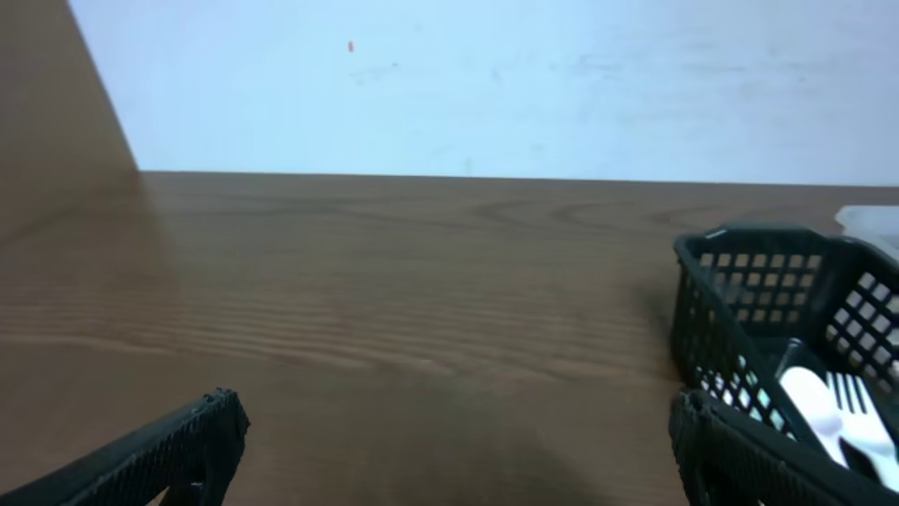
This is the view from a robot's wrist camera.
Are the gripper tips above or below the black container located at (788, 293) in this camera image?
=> below
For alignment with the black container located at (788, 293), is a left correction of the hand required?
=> no
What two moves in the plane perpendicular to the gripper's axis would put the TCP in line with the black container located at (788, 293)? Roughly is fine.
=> right: 240 millimetres, down: 96 millimetres
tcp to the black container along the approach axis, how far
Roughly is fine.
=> about 208 millimetres
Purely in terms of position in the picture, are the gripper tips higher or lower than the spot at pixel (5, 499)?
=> higher
